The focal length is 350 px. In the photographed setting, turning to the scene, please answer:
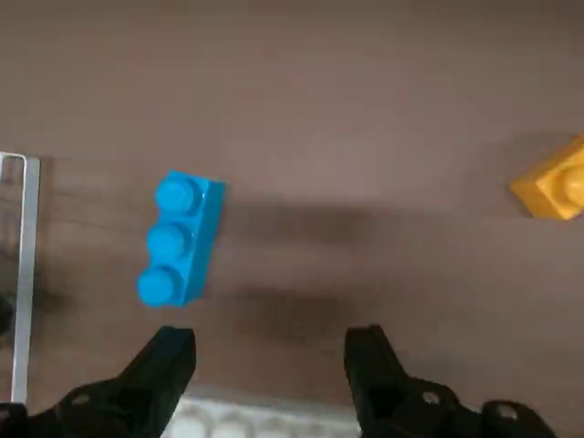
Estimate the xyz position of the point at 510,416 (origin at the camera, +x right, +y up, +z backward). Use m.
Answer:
(0.051, -0.046, -0.083)

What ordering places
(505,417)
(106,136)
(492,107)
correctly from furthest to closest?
(106,136), (492,107), (505,417)

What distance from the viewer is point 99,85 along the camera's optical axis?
288mm

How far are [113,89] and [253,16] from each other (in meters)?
0.128

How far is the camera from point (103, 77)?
11.33 inches

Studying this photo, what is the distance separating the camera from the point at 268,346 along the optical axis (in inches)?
11.21

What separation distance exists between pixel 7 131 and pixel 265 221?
236mm

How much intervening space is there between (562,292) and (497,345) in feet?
0.200

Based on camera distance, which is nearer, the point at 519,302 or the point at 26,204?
the point at 519,302

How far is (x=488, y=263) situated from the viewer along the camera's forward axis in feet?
0.865

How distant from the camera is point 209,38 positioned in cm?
27.7

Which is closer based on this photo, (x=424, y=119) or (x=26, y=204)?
(x=424, y=119)

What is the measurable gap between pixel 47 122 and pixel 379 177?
27.8 cm

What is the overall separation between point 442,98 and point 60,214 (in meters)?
0.323

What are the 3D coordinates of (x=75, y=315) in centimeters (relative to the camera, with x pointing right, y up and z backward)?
(-19.0, -8.0, -30.2)

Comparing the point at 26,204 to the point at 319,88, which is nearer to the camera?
the point at 319,88

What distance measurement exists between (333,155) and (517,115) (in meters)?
0.137

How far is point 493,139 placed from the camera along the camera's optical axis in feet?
0.848

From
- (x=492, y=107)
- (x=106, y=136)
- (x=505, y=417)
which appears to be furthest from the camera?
(x=106, y=136)

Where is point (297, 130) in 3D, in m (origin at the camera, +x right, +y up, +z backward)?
(0.002, 0.071, -0.274)

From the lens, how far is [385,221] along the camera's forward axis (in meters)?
0.270

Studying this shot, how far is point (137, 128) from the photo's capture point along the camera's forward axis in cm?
28.7

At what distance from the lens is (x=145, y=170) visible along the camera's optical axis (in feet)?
0.946
